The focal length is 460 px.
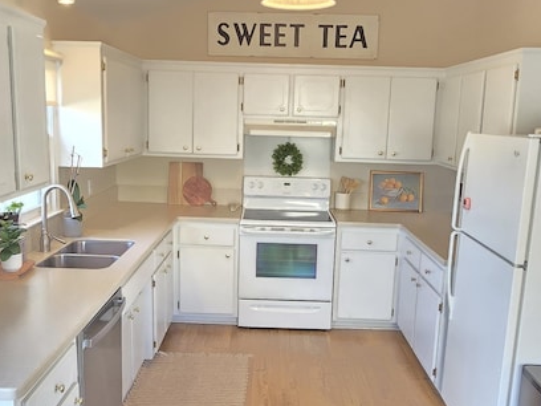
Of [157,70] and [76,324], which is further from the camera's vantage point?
[157,70]

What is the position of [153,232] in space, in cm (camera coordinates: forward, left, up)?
(323, 81, -20)

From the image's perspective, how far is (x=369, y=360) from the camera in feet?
11.4

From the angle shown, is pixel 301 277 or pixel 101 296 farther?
pixel 301 277

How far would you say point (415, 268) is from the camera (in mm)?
3444

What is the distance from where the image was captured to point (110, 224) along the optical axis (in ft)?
11.2

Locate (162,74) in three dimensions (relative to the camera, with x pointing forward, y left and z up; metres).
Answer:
(3.83, 0.91, 1.08)

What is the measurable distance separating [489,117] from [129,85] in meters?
2.57

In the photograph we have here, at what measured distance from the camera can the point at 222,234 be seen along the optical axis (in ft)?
12.3

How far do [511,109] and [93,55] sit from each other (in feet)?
8.46

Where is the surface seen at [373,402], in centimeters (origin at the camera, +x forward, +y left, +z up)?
(297, -64, -124)

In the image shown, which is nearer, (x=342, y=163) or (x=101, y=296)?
(x=101, y=296)

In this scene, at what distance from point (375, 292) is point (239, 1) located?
275cm

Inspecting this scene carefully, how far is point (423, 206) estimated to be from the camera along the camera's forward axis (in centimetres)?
431

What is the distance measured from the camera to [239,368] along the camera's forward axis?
3.26 m

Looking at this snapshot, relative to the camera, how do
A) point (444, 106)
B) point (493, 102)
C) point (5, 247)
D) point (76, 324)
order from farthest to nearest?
1. point (444, 106)
2. point (493, 102)
3. point (5, 247)
4. point (76, 324)

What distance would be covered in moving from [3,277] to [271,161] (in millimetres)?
2490

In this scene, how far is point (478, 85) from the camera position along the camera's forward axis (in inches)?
122

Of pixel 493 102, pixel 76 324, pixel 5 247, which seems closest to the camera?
pixel 76 324

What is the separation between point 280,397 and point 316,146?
84.9 inches

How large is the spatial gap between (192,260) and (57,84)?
1.65m

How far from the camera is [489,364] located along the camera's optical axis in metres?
2.29

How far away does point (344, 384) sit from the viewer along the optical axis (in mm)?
3150
